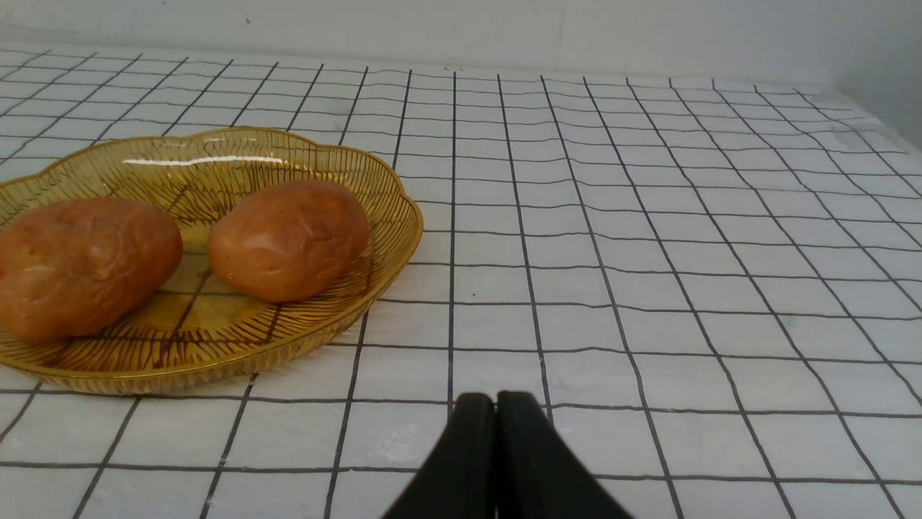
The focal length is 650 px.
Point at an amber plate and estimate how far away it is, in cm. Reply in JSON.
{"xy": [206, 336], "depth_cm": 34.4}
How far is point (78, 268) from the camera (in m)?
0.298
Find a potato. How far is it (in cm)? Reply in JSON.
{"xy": [289, 238], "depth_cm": 33.2}
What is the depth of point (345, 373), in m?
0.328
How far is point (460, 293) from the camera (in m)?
0.389
